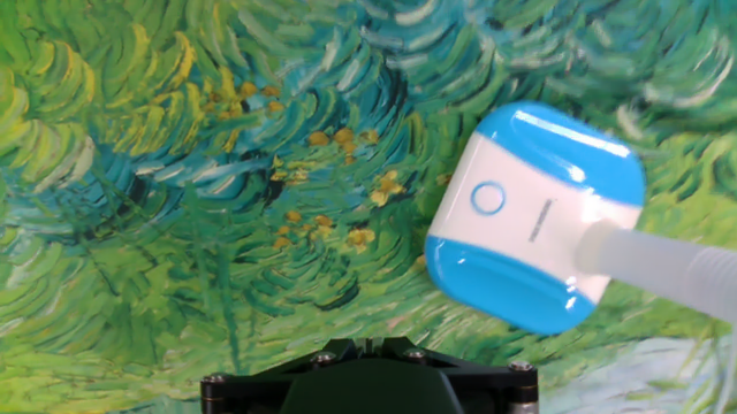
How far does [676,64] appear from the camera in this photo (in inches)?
17.38

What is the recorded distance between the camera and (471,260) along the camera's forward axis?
1.363 feet

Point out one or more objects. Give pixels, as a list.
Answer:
- round ring button [489, 198]

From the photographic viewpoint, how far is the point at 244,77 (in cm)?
41.0

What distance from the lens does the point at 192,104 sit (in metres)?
0.408

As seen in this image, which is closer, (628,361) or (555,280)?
(555,280)

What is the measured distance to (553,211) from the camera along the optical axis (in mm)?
414

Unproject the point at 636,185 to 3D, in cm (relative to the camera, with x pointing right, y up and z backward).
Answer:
(21.4, 2.3, -42.5)

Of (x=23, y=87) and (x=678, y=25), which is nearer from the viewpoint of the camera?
(x=23, y=87)

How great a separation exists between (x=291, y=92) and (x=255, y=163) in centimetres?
6.4

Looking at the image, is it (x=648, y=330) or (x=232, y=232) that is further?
(x=648, y=330)

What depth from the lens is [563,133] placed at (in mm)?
416

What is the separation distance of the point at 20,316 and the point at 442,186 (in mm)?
354

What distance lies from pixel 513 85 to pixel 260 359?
1.013ft

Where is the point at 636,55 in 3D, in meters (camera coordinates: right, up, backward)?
(0.220, 0.133, -0.437)

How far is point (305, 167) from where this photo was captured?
0.422 m

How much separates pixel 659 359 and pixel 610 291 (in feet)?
0.265

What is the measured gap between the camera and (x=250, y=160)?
1.368 ft
